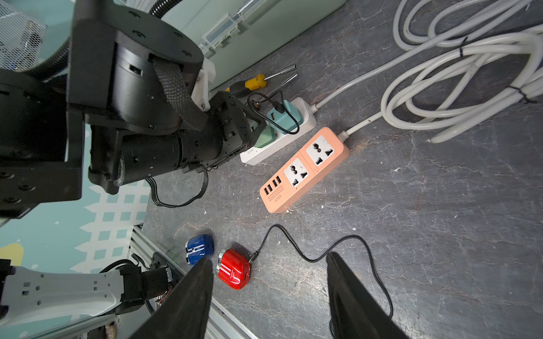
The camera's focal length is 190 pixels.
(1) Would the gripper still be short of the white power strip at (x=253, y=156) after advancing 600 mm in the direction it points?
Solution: No.
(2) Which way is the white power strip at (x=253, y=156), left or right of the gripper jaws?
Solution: Left.
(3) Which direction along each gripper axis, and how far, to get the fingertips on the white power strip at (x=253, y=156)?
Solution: Left 29 mm; down 63 mm; forward 273 mm.
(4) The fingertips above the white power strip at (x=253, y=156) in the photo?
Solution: No.
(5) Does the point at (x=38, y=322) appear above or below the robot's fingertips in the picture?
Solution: Below.
